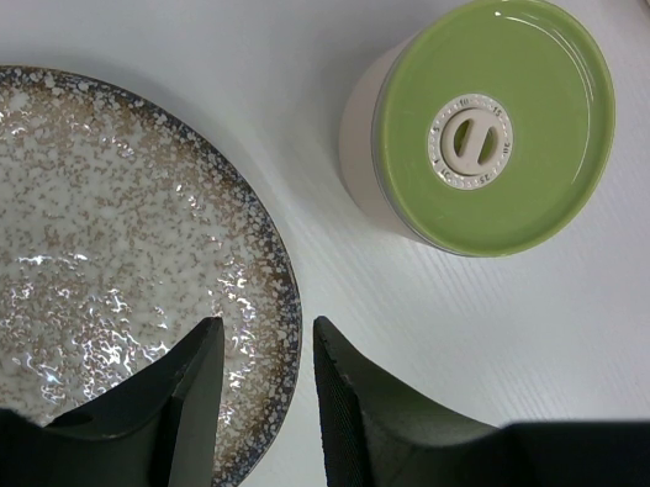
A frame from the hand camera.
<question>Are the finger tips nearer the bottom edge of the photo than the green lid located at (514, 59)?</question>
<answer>yes</answer>
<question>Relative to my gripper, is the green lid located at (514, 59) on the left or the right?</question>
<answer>right</answer>
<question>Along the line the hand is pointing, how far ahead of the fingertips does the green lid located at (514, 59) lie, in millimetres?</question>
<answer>127 millimetres</answer>
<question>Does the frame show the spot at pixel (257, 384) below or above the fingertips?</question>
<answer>below</answer>
